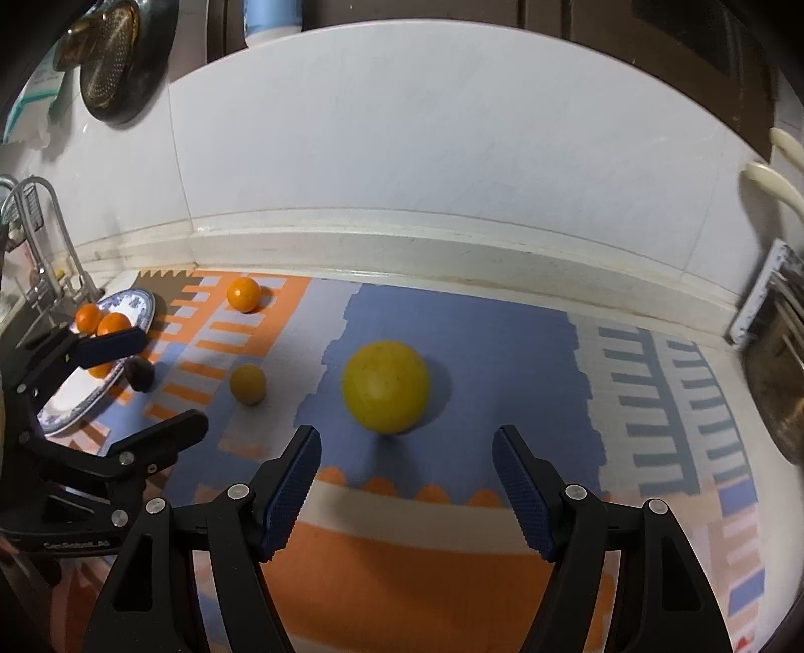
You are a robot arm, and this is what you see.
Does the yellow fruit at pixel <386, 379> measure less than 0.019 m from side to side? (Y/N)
N.
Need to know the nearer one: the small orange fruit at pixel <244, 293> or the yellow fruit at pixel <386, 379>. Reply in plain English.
Going with the yellow fruit.
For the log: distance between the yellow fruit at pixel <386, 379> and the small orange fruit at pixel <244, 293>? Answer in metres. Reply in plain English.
roughly 0.167 m
